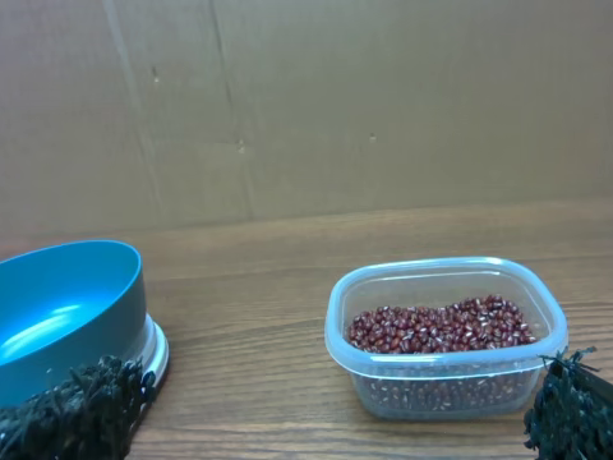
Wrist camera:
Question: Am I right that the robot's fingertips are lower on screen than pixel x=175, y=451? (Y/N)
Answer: N

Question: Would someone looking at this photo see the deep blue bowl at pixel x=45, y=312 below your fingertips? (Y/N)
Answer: N

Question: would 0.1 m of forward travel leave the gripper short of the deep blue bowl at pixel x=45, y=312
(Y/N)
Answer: Y

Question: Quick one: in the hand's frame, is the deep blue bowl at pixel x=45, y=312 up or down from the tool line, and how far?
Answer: down: 0.152 m

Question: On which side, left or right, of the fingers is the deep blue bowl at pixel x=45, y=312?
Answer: left

